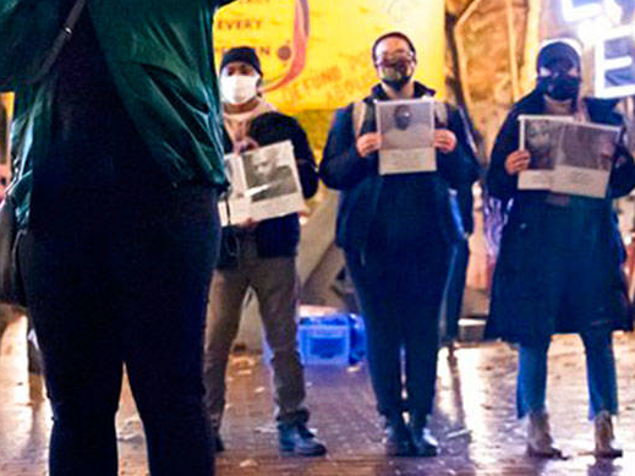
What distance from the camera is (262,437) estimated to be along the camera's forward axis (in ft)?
25.8

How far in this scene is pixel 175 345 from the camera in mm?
3436

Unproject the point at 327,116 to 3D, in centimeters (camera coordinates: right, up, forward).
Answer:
(15, 214, 2116)

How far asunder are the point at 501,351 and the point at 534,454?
7822 millimetres

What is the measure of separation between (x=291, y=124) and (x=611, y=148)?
187cm

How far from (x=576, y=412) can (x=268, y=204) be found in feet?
10.9

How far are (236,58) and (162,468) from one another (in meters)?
4.28

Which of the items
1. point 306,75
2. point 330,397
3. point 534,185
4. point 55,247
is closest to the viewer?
point 55,247

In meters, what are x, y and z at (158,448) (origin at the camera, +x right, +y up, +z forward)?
(-0.47, -0.62, 3.48)

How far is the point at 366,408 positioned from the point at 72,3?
20.8 feet

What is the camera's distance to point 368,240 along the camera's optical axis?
273 inches

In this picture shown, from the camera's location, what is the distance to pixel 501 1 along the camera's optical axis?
29354 millimetres

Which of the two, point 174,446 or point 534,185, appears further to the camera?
point 534,185

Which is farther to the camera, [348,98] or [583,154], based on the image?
[348,98]

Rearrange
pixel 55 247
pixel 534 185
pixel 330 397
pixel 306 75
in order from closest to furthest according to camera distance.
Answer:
pixel 55 247, pixel 534 185, pixel 330 397, pixel 306 75

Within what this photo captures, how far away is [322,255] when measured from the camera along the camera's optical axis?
1665cm

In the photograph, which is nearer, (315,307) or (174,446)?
(174,446)

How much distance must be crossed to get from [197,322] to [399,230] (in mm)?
3457

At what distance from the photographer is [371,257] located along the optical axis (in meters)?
6.91

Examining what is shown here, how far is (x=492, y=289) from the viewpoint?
7.13 m

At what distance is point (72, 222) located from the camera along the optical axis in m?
3.40

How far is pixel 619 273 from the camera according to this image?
23.4 feet

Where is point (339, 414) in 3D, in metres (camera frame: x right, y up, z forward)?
(0.15, -1.32, 9.04)
